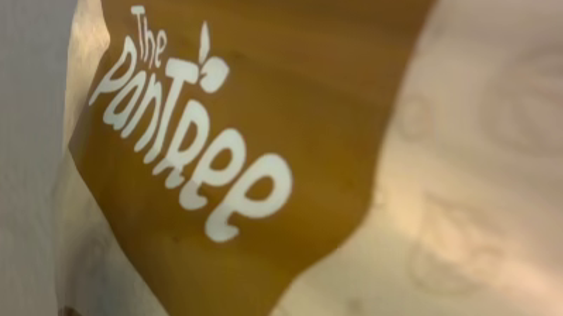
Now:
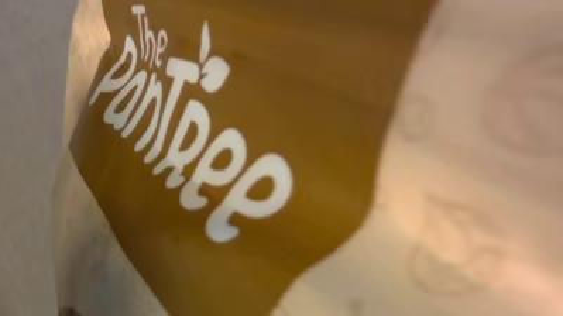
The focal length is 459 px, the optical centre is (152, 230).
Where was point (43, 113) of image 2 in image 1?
out of view
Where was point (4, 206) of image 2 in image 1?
out of view
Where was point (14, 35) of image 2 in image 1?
out of view
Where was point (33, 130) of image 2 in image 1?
out of view
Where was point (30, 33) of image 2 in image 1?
out of view
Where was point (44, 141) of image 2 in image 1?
out of view
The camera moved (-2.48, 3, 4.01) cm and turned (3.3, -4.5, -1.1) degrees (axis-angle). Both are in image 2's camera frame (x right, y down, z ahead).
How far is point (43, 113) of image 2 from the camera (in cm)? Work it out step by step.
Match in image 1: out of view, so can't triangulate
Depth: about 29.0 cm
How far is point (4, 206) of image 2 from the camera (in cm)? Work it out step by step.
Match in image 1: out of view, so can't triangulate
Depth: about 27.8 cm
